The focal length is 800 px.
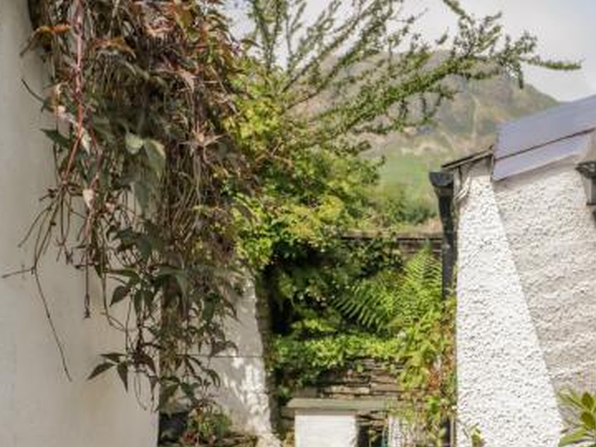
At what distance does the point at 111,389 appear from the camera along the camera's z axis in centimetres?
315

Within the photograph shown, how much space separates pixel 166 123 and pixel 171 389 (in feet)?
3.38

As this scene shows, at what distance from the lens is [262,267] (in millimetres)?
9001

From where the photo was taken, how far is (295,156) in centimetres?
975

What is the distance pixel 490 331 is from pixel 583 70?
6.65 meters

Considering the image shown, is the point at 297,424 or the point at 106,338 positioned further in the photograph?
the point at 297,424

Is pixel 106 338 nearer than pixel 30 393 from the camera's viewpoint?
No

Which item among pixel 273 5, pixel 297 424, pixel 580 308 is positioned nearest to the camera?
pixel 580 308

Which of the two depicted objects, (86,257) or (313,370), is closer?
(86,257)

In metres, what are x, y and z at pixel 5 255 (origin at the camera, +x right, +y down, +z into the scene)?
(-0.86, 0.10, 2.49)

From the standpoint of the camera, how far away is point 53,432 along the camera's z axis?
8.99 ft

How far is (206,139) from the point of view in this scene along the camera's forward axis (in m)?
2.85

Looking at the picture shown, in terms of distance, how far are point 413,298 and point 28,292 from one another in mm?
6493

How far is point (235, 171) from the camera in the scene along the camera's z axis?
3.13 metres

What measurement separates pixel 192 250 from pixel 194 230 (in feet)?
0.28

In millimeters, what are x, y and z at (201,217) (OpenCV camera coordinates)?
(-343, -21, 2939)

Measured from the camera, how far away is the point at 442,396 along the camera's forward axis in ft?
18.7

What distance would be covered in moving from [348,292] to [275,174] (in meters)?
1.63

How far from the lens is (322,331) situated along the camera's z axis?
9.38 m

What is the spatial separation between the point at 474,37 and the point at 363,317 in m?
4.30

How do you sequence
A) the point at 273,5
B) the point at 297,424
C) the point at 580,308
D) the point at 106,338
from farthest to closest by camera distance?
the point at 273,5 → the point at 297,424 → the point at 580,308 → the point at 106,338

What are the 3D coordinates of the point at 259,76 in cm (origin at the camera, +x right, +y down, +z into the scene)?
(-49, -192, 1060)

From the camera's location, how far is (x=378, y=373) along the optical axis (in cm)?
937
